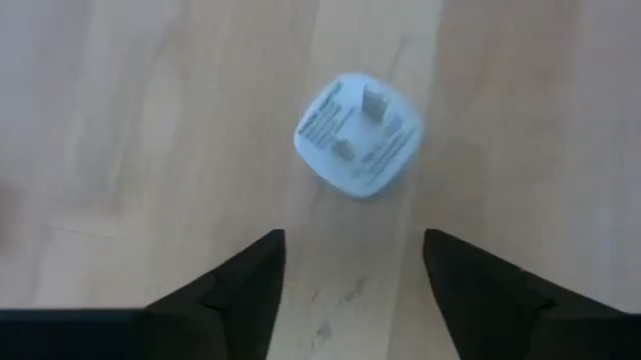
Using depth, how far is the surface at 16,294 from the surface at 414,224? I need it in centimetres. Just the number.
15.3
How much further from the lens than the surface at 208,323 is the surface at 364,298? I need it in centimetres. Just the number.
5.8
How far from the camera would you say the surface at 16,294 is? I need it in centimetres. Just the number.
12.4
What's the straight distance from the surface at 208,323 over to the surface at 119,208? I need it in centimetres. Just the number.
9.1
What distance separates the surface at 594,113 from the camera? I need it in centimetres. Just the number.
10.6
